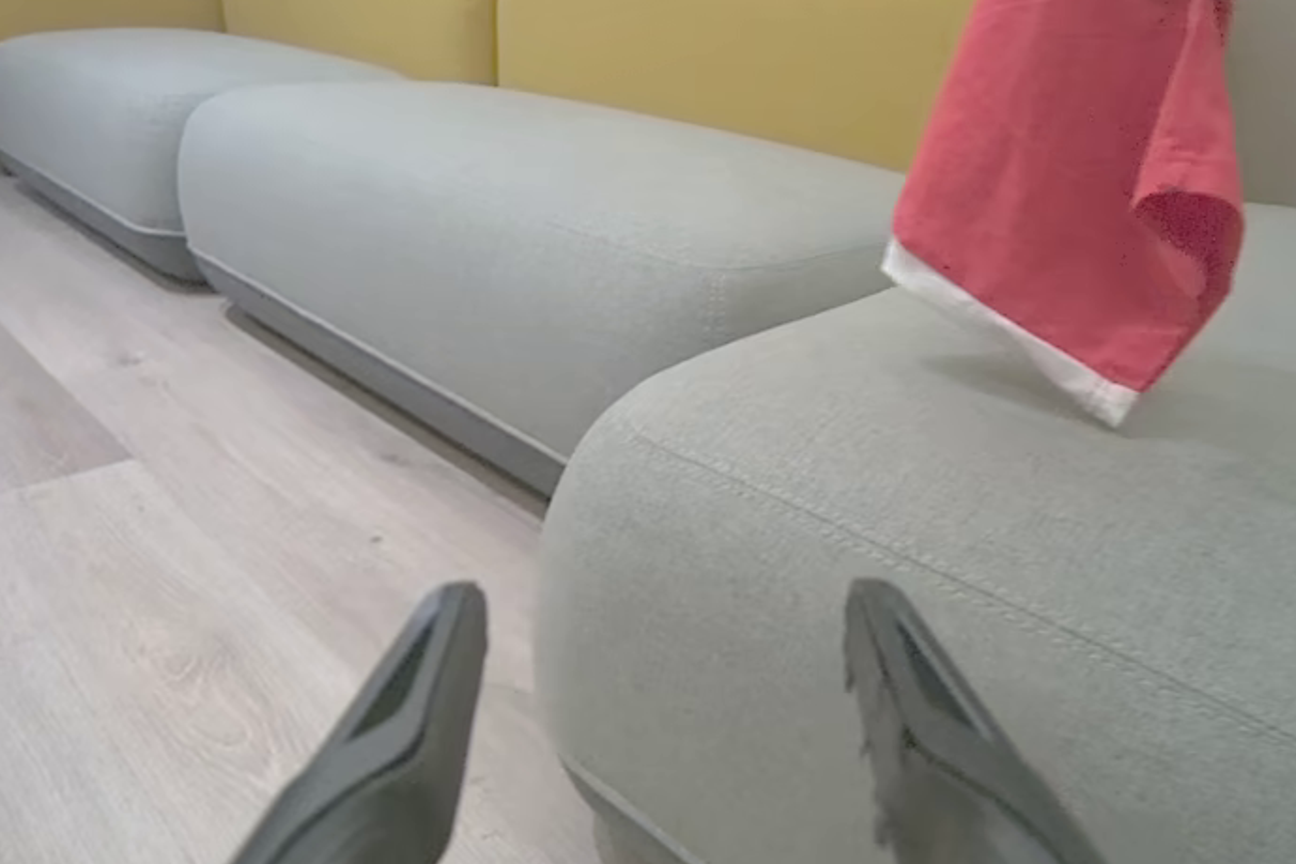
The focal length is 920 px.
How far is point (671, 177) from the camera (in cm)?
98.3
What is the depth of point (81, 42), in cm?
189.8
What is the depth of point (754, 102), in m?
1.39
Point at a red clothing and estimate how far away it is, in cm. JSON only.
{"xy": [1075, 205], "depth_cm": 43.8}
